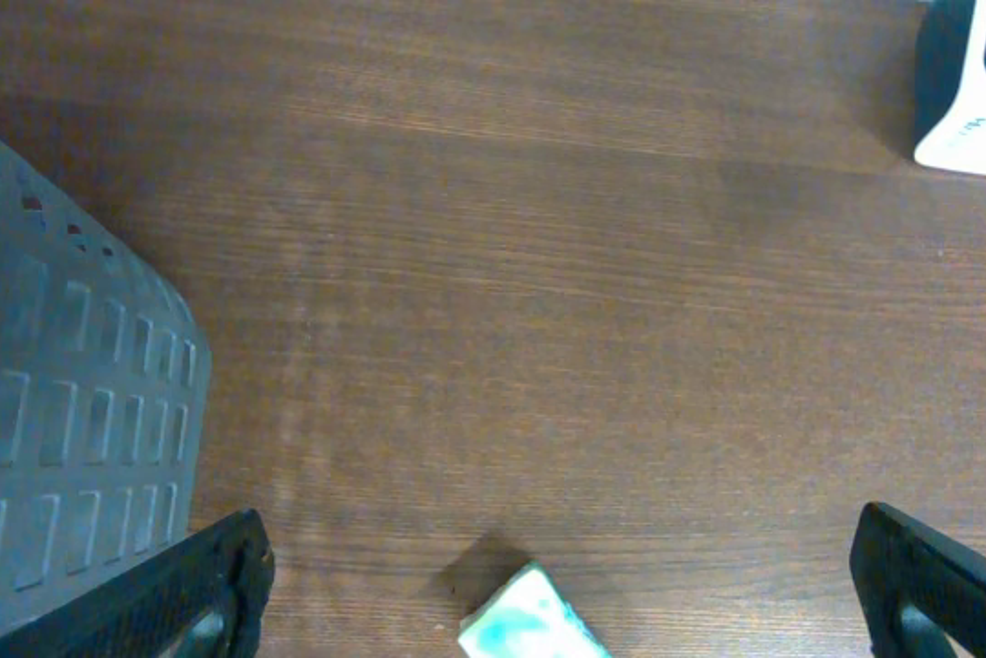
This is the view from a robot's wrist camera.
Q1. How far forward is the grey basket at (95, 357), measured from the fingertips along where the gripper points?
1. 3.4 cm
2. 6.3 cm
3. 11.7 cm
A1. 3

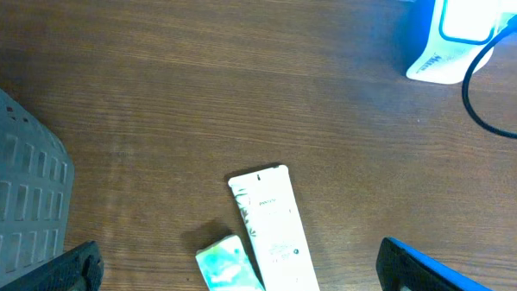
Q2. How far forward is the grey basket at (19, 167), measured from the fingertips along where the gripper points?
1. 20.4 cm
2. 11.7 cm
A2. 2

